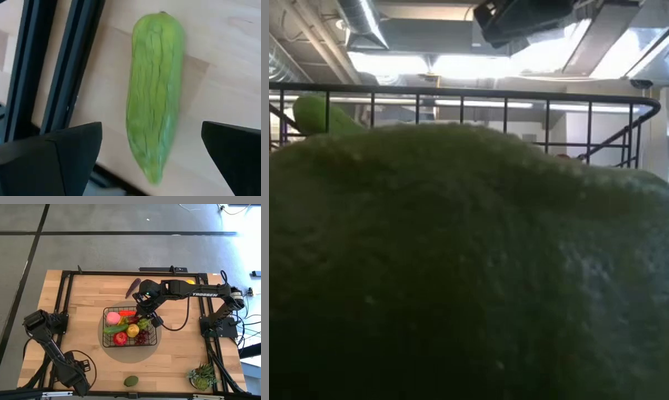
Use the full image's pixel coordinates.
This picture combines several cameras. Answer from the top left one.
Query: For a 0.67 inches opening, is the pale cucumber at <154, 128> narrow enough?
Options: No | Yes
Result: No
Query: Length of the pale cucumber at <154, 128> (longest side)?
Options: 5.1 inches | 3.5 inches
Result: 5.1 inches
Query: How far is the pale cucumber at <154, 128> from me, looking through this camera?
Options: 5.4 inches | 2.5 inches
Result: 5.4 inches
